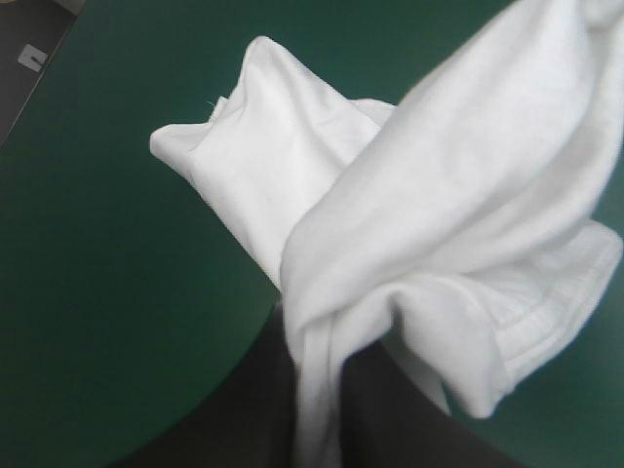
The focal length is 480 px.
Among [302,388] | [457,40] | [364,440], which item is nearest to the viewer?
[364,440]

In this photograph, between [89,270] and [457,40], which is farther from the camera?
[89,270]

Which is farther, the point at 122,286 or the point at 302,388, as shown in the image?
the point at 122,286

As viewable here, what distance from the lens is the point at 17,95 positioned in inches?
29.29

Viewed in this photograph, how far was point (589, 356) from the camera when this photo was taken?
26.3 cm

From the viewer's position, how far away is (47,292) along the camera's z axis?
528mm

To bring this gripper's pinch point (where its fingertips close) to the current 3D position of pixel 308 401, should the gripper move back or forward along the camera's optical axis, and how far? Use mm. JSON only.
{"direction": "back", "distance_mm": 28}

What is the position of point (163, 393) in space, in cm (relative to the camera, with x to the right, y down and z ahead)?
(-12.5, 15.4, 41.1)

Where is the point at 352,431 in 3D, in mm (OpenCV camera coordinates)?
(6, 34, 75)

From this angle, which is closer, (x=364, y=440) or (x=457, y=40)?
(x=364, y=440)

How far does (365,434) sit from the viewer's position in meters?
0.07

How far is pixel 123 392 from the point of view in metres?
0.43

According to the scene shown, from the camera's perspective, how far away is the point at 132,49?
587 millimetres

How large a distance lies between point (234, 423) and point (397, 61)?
369 millimetres

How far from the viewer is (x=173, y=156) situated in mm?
430

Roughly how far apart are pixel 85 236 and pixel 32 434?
0.20 meters

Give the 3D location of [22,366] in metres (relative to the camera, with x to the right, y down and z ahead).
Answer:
(-0.303, 0.163, 0.512)

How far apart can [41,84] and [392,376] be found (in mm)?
727

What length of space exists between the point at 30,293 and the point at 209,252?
9.91 inches

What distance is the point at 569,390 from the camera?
264mm

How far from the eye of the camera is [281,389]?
0.267 feet

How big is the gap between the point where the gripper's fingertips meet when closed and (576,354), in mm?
209

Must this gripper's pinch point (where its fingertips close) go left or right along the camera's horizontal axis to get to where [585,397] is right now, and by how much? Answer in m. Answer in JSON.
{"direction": "right", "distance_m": 0.145}

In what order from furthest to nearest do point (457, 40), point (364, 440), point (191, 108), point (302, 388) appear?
point (191, 108) > point (457, 40) > point (302, 388) > point (364, 440)

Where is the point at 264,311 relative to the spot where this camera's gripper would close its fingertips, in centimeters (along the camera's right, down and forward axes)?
(-3.8, 4.8, 26.2)

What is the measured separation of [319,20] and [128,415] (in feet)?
1.29

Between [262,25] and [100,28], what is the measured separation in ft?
0.90
